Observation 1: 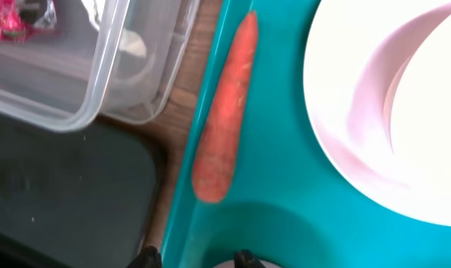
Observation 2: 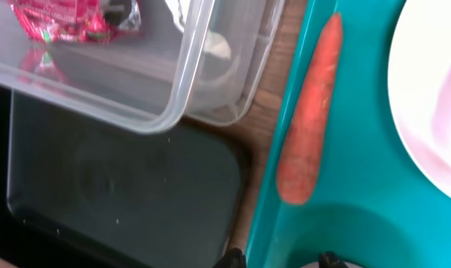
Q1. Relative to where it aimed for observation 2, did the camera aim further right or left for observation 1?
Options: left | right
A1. right

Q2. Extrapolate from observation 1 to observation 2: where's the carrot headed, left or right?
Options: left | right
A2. right

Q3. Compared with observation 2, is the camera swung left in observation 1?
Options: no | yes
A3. no

